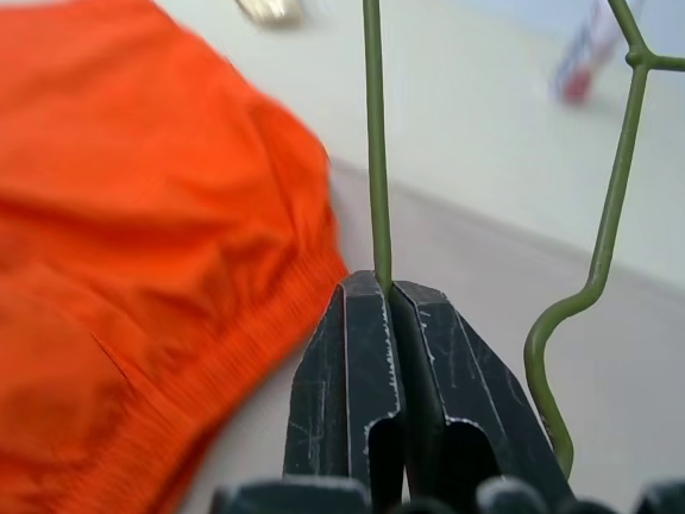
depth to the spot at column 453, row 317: 7.3 cm
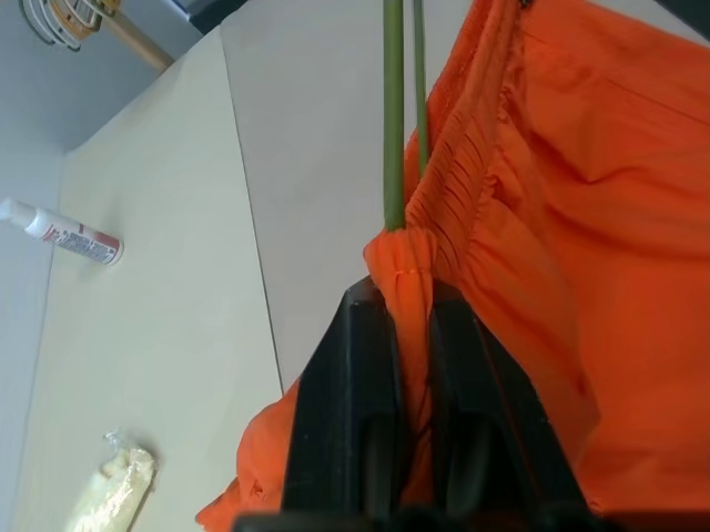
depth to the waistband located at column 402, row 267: 7.7 cm
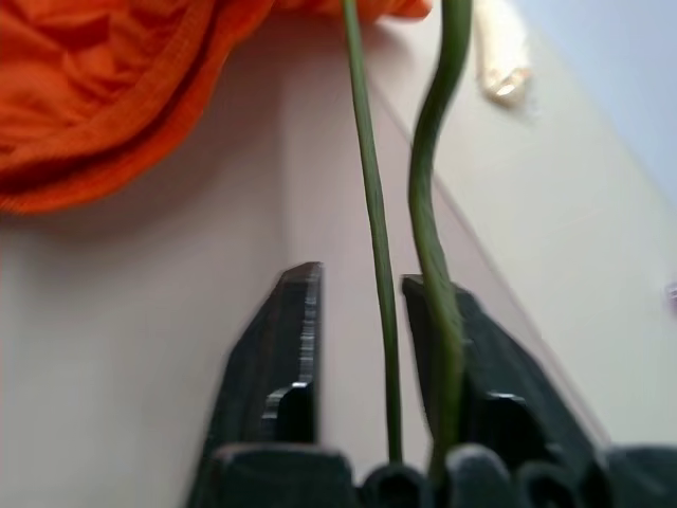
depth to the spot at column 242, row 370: 6.4 cm
